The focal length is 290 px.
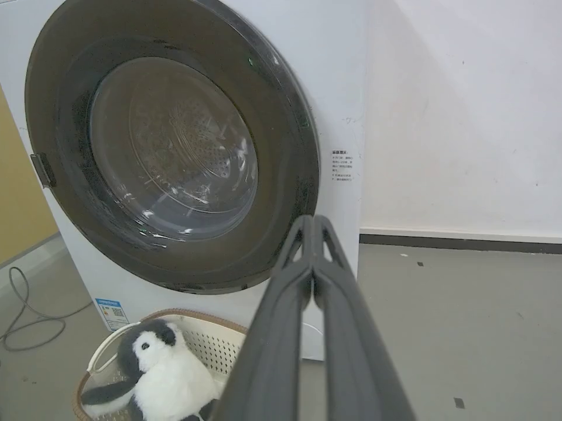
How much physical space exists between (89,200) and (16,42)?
270 mm

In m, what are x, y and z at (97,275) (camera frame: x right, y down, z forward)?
(-0.405, 0.145, 0.665)

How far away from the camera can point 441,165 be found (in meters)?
0.849

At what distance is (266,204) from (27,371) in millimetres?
760

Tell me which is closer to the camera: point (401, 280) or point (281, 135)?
point (281, 135)

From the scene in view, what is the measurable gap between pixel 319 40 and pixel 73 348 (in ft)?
2.992

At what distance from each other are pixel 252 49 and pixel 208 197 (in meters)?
0.281

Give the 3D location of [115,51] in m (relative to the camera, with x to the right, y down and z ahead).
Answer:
(-0.233, -0.225, 0.416)

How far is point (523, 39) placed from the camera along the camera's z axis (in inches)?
25.69

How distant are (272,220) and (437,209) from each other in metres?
0.705

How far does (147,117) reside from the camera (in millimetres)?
501

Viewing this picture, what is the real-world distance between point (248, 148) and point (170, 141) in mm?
148

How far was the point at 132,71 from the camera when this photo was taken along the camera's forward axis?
0.446 meters

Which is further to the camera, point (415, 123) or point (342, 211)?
point (415, 123)

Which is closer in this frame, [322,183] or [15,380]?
[322,183]

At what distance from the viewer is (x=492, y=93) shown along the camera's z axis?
28.65 inches

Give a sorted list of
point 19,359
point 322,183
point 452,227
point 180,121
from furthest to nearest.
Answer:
1. point 452,227
2. point 19,359
3. point 180,121
4. point 322,183

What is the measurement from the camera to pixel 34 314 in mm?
895

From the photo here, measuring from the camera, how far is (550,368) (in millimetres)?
552

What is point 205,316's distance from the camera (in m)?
0.615

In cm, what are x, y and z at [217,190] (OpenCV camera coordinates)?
(-11.4, -3.6, 53.4)

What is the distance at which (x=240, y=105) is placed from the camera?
39.5 centimetres

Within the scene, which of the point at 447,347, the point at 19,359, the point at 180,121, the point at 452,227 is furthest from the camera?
the point at 452,227
